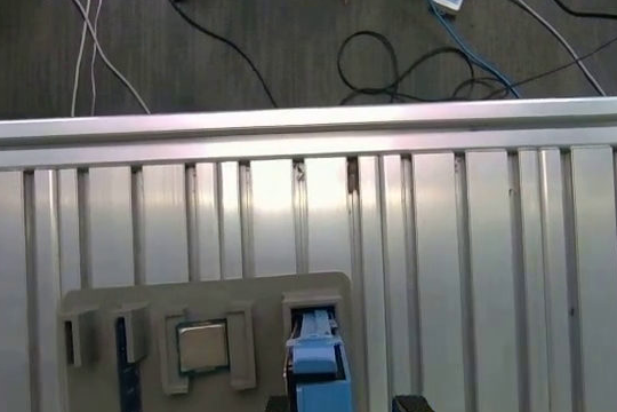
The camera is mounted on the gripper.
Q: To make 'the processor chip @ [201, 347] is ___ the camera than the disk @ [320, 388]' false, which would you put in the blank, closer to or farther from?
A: closer to
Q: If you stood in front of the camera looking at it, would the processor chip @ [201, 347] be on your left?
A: no
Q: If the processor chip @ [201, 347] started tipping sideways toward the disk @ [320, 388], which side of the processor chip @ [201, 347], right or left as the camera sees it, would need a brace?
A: right
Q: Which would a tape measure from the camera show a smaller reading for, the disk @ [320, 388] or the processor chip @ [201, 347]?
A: the disk
